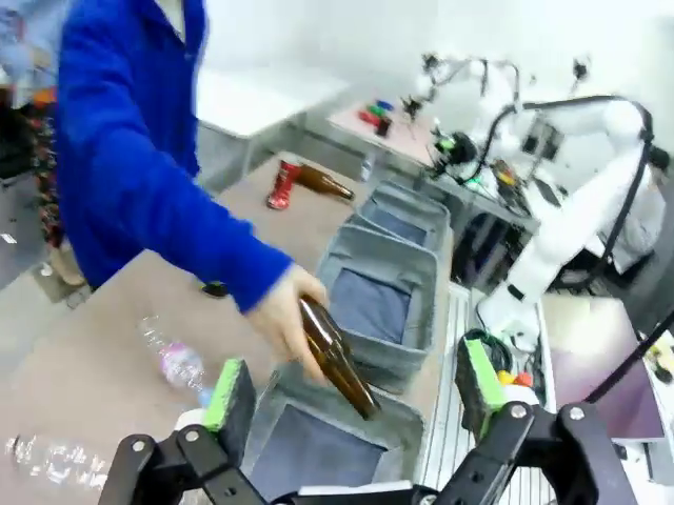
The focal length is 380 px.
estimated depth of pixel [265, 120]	1.37 m
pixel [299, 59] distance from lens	3.04 m
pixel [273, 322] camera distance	0.39 m
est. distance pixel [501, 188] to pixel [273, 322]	1.98 m
